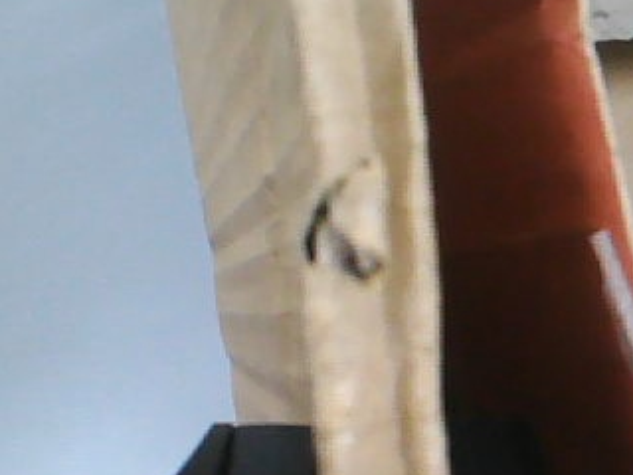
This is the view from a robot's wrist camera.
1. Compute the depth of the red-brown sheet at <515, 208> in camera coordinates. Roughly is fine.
approx. 15 cm
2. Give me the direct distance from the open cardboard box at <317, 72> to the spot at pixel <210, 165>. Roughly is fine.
approx. 14 cm
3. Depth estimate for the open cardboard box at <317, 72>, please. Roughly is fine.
approx. 8 cm
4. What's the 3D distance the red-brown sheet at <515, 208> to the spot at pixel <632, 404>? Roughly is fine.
approx. 4 cm
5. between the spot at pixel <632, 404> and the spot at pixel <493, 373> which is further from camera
the spot at pixel <493, 373>
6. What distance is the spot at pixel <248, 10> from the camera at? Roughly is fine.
approx. 11 cm
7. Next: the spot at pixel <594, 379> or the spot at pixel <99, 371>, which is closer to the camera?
the spot at pixel <594, 379>
